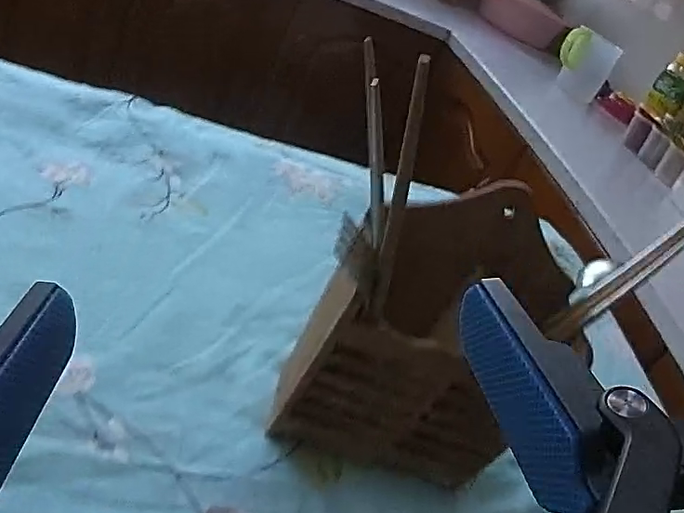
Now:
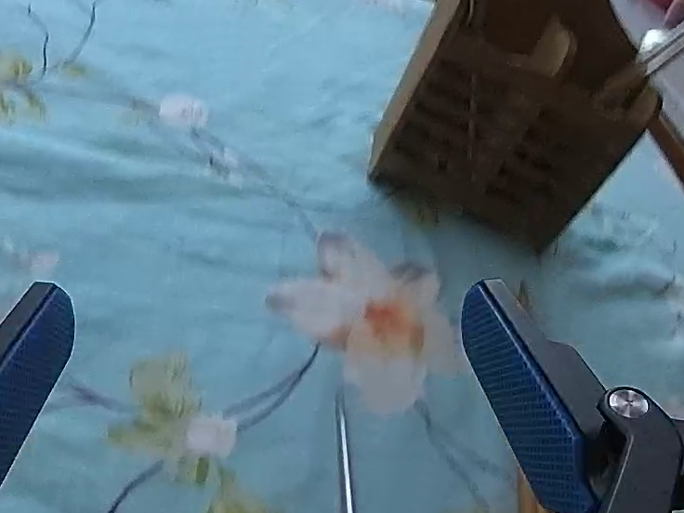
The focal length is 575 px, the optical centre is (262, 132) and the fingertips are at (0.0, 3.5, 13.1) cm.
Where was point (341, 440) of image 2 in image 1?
out of view
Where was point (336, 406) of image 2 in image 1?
out of view
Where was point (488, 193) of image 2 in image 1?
[396, 447]
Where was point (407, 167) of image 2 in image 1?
[307, 428]
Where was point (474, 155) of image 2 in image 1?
[379, 420]
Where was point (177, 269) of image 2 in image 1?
out of view
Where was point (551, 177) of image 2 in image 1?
[462, 436]
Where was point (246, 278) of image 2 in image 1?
out of view
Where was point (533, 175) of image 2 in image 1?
[443, 434]
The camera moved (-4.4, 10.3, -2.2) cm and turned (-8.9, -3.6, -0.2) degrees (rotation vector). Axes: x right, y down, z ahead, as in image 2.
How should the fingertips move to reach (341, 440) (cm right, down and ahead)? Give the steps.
Same point in image 1: out of view, so can't triangulate
Estimated depth ≈ 21.6 cm
Right of the camera ≈ 3.3 cm
Down from the camera ≈ 13.0 cm
From the fingertips = (right, down, depth) - fingertips = (3.3, 13.0, 21.6) - (0.0, 3.5, 13.1) = (3.3, 9.5, 8.5) cm
Between the fingers? no
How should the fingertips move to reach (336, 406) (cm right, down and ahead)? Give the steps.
Same point in image 1: out of view, so can't triangulate
Estimated depth ≈ 22.9 cm
Right of the camera ≈ 3.3 cm
Down from the camera ≈ 11.9 cm
From the fingertips = (right, down, depth) - fingertips = (3.3, 11.9, 22.9) - (0.0, 3.5, 13.1) = (3.3, 8.4, 9.8) cm
Between the fingers? no
